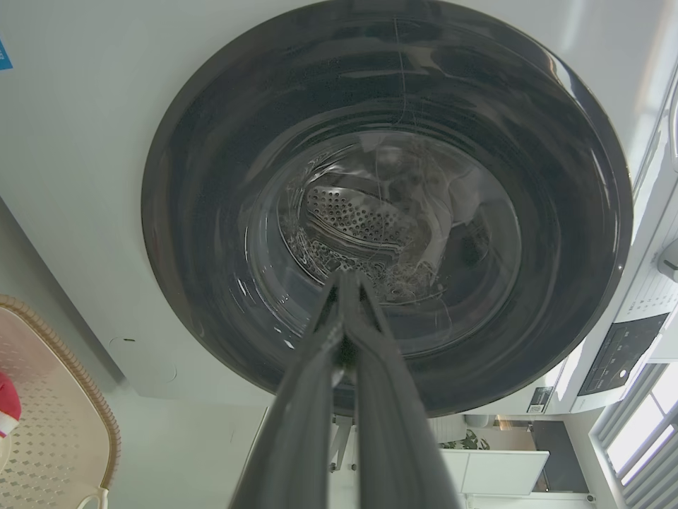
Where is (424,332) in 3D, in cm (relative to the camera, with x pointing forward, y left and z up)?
(42.8, -10.6, -9.6)

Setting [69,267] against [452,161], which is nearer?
[452,161]

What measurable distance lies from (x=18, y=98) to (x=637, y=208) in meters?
0.586

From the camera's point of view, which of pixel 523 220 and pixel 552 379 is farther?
pixel 552 379

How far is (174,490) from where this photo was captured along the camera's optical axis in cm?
69.8

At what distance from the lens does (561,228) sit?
295mm

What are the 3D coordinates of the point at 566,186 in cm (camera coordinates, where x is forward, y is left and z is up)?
(27.3, -18.3, 5.5)

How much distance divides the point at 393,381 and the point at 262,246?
0.326m

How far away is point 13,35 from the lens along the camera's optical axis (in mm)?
266

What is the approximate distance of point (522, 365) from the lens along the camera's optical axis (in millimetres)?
384

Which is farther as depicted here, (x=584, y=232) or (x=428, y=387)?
(x=428, y=387)

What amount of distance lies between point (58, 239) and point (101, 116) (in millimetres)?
185

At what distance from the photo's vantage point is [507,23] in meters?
0.221

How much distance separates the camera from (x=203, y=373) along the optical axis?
0.515 meters

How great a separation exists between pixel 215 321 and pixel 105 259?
151mm

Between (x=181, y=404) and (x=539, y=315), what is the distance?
708 millimetres

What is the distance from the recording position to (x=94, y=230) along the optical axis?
1.237ft

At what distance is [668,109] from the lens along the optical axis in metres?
0.254

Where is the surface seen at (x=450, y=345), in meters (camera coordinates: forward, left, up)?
(0.412, -0.133, -0.108)

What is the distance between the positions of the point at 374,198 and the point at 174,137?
20.0cm

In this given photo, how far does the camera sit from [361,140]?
297mm
